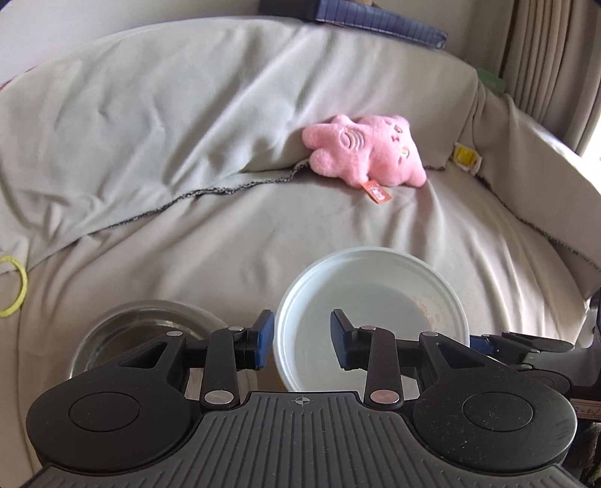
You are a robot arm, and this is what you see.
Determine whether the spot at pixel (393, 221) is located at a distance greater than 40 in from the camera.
No.
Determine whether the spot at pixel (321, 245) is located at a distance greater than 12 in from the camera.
Yes.
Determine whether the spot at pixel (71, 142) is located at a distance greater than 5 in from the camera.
Yes.
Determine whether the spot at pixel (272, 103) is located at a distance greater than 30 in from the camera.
No.
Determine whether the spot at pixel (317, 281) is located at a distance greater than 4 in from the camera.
Yes.
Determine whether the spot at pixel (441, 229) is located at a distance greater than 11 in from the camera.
Yes.
